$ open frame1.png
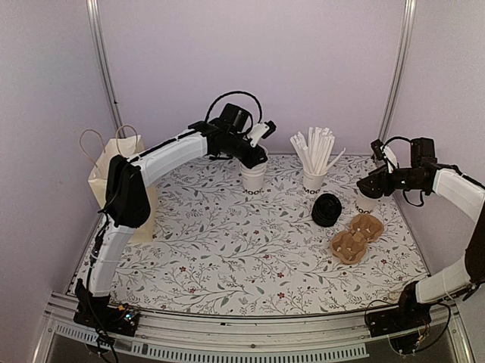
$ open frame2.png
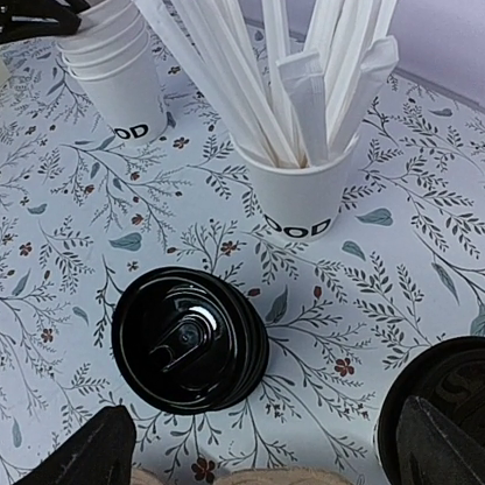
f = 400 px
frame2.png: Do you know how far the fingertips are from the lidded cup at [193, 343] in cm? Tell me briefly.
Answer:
Around 14.8 cm, I'd say.
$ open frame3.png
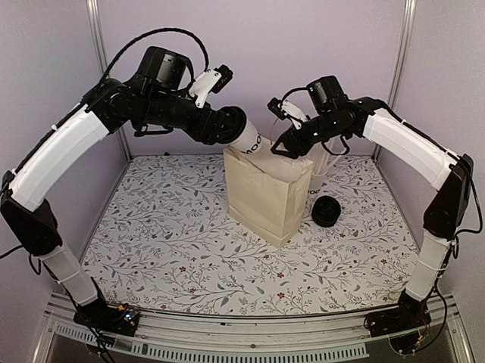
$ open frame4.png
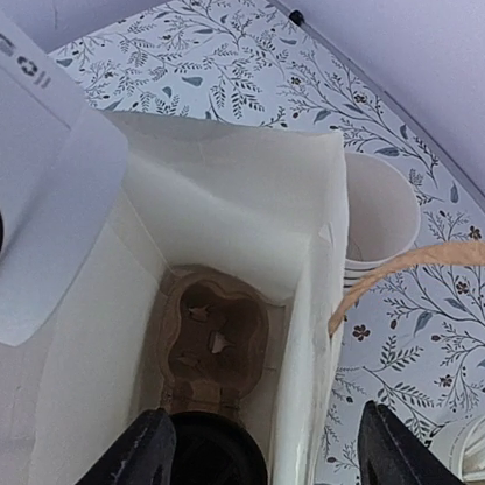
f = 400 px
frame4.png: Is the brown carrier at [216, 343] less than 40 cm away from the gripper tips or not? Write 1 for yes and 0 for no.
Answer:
1
